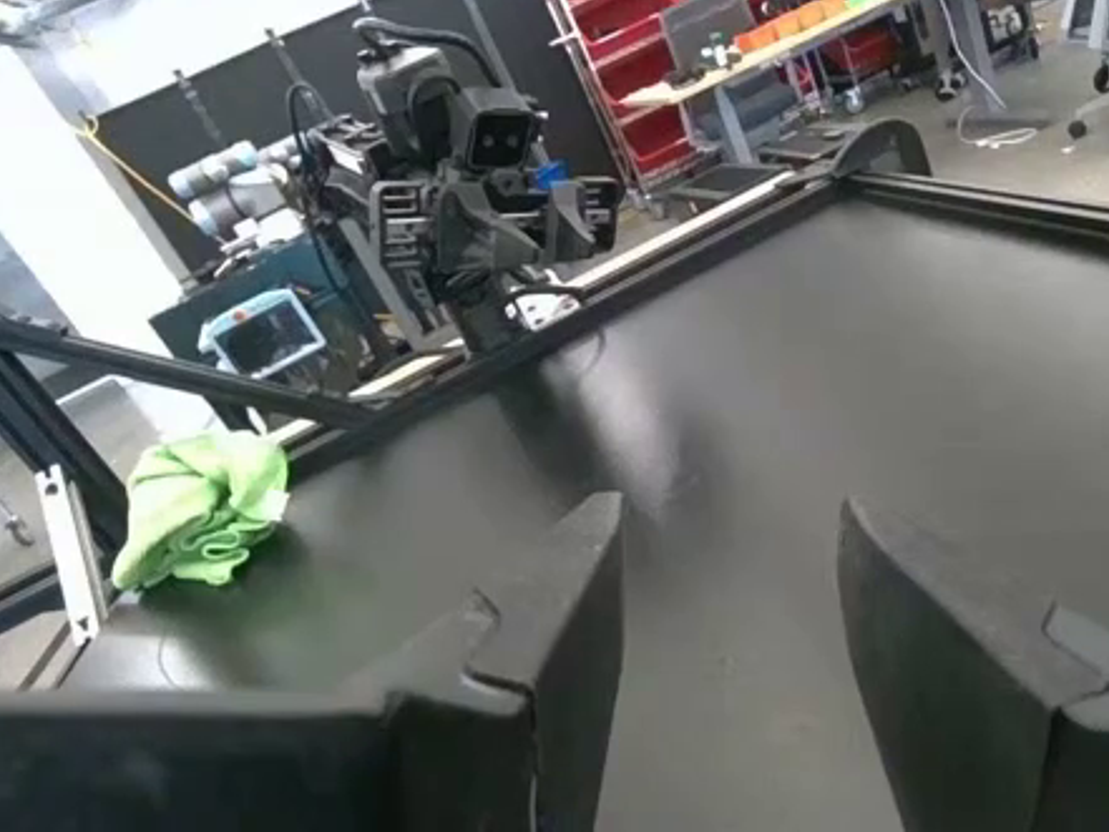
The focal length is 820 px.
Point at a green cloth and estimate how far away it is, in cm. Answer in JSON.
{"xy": [209, 496], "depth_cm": 61.3}
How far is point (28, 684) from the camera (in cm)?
56.5
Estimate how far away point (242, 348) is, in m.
2.377
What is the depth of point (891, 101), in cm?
391.9
